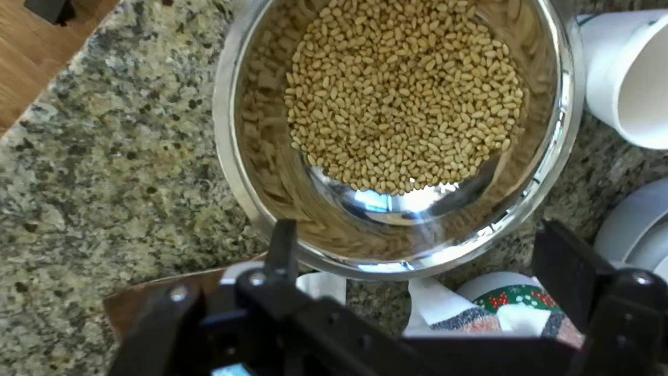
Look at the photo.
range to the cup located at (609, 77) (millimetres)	267
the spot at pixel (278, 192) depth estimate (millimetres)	309
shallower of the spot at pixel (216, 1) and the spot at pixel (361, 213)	spot at pixel (216, 1)
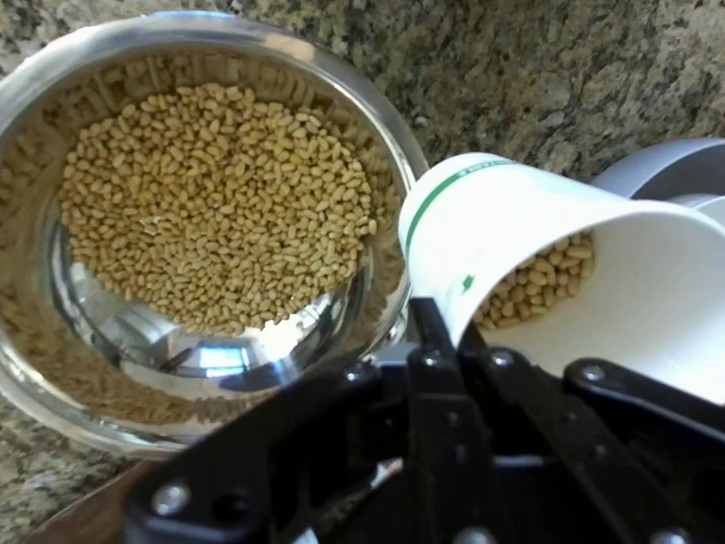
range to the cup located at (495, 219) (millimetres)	158
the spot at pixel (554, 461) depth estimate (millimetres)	92
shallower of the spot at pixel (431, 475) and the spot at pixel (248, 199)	spot at pixel (431, 475)
